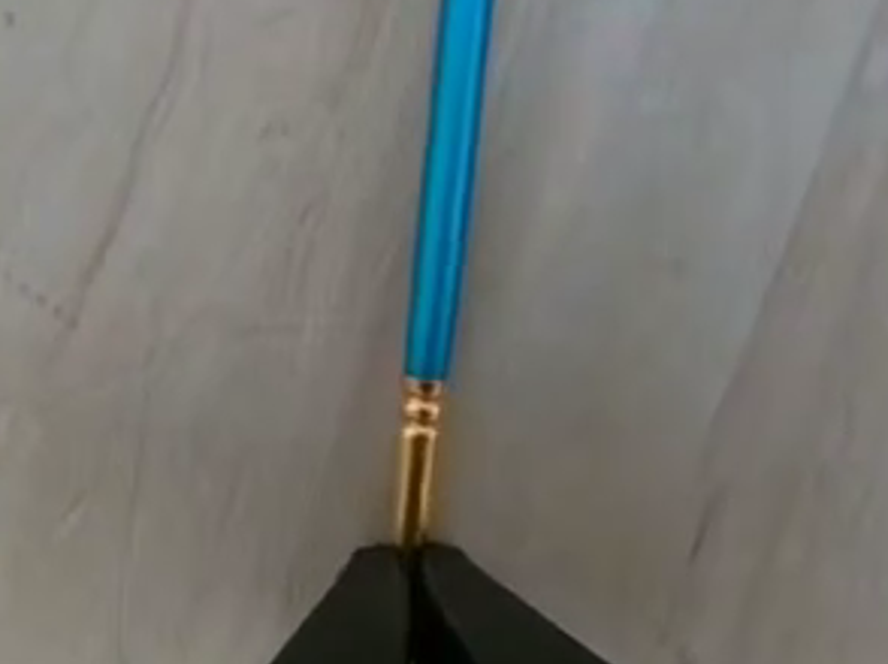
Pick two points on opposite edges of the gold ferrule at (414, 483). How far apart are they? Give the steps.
Physical size ~ 1.7 cm
Endpoints: (408, 548), (424, 383)
Apparent size = sqrt((424 - 408)**2 + (548 - 383)**2) = 166 px
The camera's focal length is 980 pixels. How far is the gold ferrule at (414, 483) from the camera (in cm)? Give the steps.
Distance from the camera = focal length * physical size / apparent size = 980 * 1.7 / 166 = 10.0 cm
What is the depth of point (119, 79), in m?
0.09
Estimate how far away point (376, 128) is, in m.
0.09
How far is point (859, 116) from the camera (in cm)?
8.6
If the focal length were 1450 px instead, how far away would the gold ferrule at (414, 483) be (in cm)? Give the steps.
Distance from the camera = focal length * physical size / apparent size = 1450 * 1.7 / 166 = 14.8 cm
